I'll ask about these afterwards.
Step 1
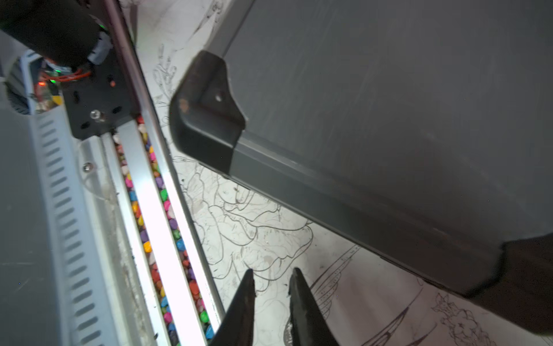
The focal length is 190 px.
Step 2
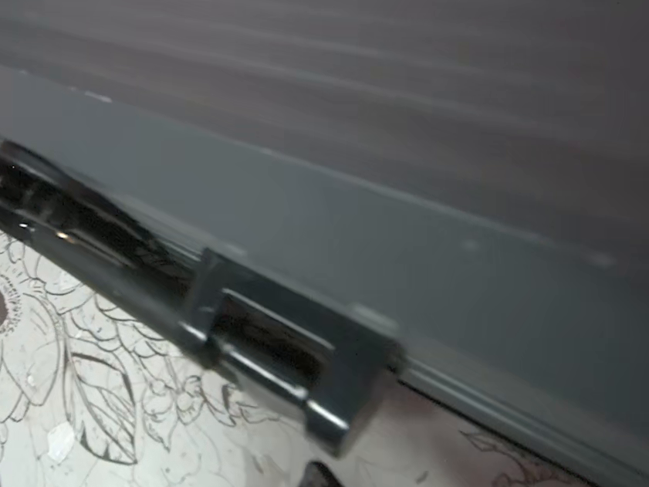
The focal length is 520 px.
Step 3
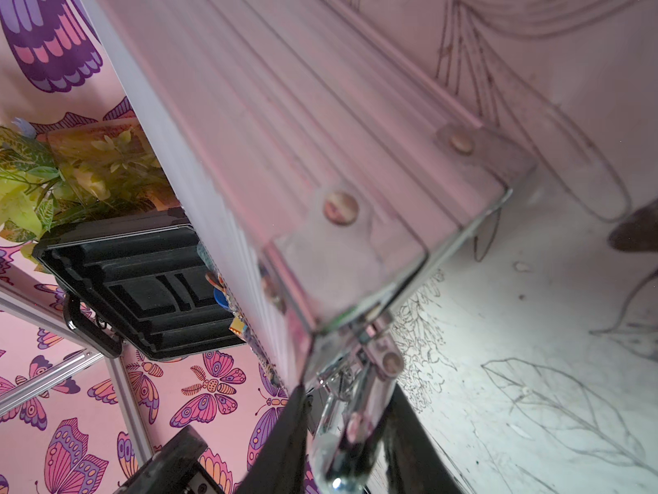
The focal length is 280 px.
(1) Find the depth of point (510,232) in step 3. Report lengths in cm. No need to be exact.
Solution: 8 cm
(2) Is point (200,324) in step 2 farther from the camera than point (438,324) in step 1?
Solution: no
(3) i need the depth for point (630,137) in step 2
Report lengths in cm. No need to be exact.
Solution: 7 cm
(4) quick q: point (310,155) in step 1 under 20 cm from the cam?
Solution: yes
